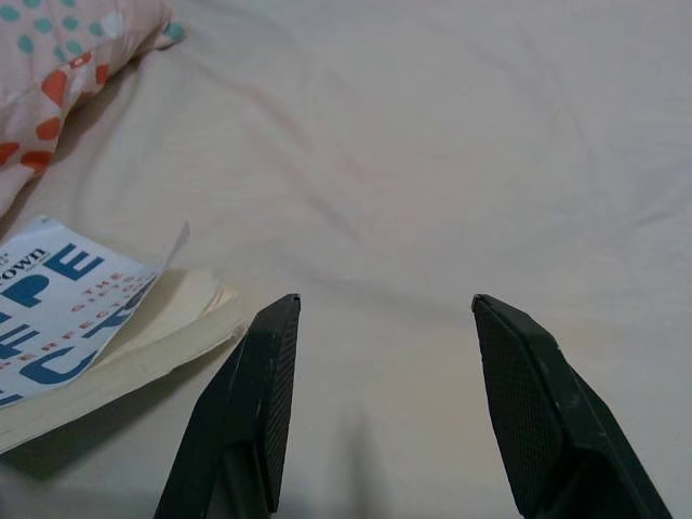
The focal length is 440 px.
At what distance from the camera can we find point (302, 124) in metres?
0.408

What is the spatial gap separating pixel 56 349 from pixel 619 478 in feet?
0.824

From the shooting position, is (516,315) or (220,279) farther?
(220,279)

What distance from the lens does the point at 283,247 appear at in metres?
0.305

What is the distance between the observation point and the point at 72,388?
0.627 feet

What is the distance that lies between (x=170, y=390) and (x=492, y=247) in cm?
21.9

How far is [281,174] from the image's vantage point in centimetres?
36.1

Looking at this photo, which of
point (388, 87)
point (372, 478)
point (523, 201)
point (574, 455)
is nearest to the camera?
point (574, 455)

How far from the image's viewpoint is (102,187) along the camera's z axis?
0.361 m

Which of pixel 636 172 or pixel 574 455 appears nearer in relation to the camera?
pixel 574 455

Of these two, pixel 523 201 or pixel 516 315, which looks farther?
pixel 523 201

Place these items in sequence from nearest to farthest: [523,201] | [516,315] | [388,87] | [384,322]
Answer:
1. [516,315]
2. [384,322]
3. [523,201]
4. [388,87]

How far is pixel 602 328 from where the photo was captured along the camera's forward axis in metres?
0.254

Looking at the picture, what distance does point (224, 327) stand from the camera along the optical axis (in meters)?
0.255

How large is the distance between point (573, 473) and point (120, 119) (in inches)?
18.69

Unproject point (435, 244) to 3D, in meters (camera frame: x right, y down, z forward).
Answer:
(0.062, -0.006, 0.302)

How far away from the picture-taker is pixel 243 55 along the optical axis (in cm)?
51.1

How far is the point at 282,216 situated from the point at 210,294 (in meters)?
0.090

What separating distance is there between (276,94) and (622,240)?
0.336 m

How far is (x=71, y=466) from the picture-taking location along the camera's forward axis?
222 mm

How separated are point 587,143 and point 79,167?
0.439 meters

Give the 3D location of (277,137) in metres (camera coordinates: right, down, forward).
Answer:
(-0.061, -0.105, 0.397)

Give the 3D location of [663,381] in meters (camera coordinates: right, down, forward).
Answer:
(0.168, 0.067, 0.232)
